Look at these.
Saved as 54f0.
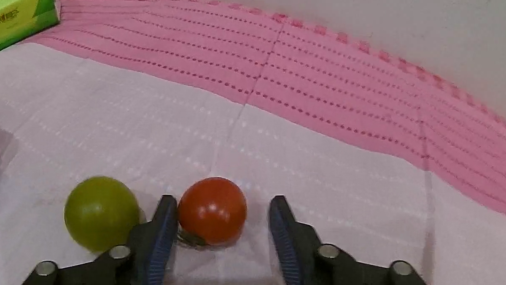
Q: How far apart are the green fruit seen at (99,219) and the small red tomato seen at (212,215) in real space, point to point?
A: 47 millimetres.
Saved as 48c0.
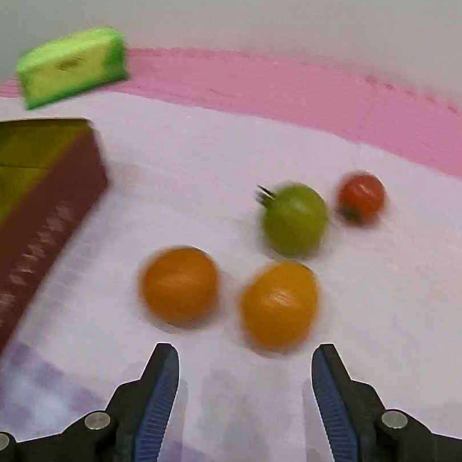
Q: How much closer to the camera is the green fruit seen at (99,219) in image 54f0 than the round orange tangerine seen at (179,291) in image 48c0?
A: 51 millimetres.
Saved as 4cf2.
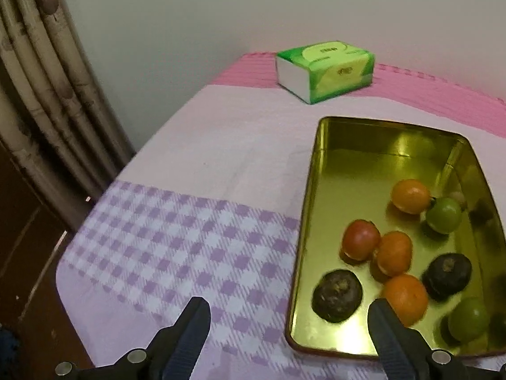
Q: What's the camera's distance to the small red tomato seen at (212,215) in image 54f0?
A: 104 millimetres.
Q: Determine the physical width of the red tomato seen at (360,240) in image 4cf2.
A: 29 millimetres.
